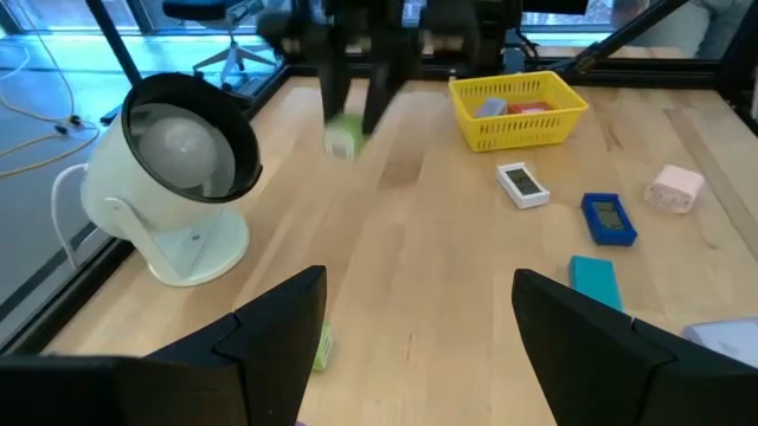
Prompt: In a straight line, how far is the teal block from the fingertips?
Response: Distance is 0.287 meters.

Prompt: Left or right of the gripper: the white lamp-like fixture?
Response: Left, as far as I can tell.

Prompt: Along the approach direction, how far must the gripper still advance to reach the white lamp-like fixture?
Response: Around 0.197 meters forward.

